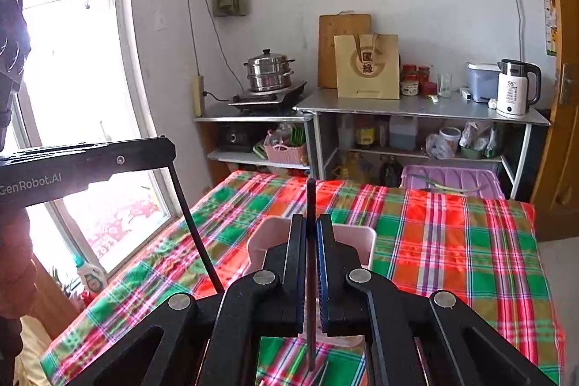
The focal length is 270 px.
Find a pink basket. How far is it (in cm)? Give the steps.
Pixel: (278, 154)
Opposite edges: (264, 149), (307, 156)
Span in pixels = √((307 − 264)² + (156 − 149)²) = 44 px
Actual span ≈ 23.4 cm
Distance from the camera = focal length × actual span / span in pixels = 270 × 23.4 / 44 = 143.6 cm
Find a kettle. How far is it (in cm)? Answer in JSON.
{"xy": [514, 82], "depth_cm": 84.1}
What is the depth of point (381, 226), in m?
0.506
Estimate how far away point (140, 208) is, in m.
1.712
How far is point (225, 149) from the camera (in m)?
1.636
